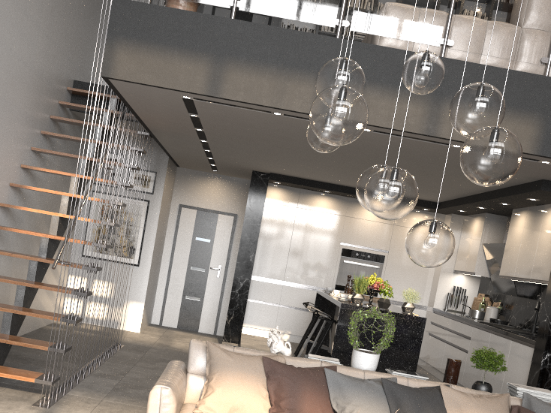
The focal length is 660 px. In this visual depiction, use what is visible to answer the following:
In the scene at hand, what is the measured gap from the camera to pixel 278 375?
439 centimetres

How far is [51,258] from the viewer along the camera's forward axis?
625cm

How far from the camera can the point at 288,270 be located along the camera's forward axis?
990 centimetres

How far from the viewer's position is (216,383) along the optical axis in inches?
171

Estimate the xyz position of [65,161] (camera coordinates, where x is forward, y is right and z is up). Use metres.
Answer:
(8.65, -2.75, 0.59)

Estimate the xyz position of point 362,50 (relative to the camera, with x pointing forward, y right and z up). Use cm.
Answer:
(530, 67, 118)

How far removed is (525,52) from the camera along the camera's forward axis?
544 cm

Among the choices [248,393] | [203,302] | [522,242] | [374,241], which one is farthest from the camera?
[203,302]

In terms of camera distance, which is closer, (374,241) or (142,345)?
(142,345)

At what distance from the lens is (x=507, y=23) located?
5442 millimetres

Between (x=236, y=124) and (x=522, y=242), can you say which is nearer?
(x=236, y=124)

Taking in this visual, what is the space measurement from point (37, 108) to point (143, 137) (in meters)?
1.23

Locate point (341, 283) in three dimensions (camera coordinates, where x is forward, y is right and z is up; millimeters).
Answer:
(9914, 992, -1163)

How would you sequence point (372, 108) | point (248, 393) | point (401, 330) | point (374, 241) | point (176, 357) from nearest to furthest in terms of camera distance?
1. point (248, 393)
2. point (372, 108)
3. point (401, 330)
4. point (176, 357)
5. point (374, 241)

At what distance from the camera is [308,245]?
9.93 metres

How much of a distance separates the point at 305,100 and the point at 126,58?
1419 millimetres

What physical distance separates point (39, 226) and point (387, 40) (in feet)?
15.6

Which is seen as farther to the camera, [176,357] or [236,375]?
[176,357]

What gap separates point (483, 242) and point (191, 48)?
17.3ft

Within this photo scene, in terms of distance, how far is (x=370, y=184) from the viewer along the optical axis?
296 centimetres

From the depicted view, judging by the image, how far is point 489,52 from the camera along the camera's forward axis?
213 inches

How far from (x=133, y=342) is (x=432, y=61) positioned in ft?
22.7

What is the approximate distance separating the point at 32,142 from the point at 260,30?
3323 mm
